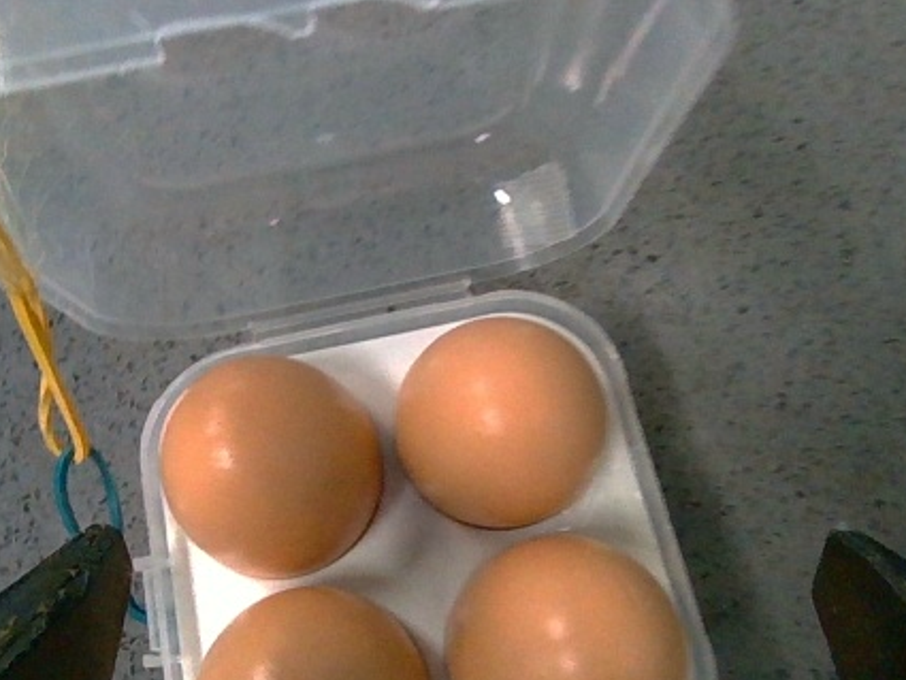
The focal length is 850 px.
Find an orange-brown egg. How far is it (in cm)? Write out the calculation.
Location: (273, 459)
Edge pixels: (191, 386), (351, 546)
Span in pixels = √((351 − 191)² + (546 − 386)²) = 226 px
True span ≈ 4.2 cm
Depth = focal length × true span ÷ span in pixels = 850 × 4.2 ÷ 226 = 15.8 cm
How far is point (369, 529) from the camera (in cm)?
16.7
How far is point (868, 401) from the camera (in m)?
0.204
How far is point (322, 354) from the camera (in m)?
0.177
